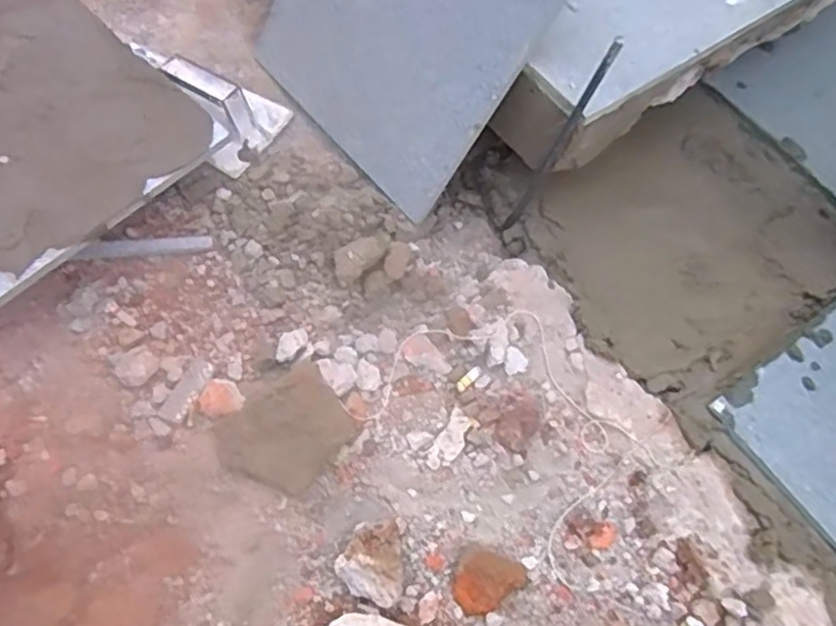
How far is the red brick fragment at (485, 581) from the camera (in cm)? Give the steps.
Endpoints: (451, 580), (528, 580)
True size ≈ 6.4 cm
Size in pixels = 528 - 451 = 77 px
Focal length ≈ 700 px
Distance from the camera = focal length × true size / size in pixels = 700 × 6.4 / 77 = 58.2 cm
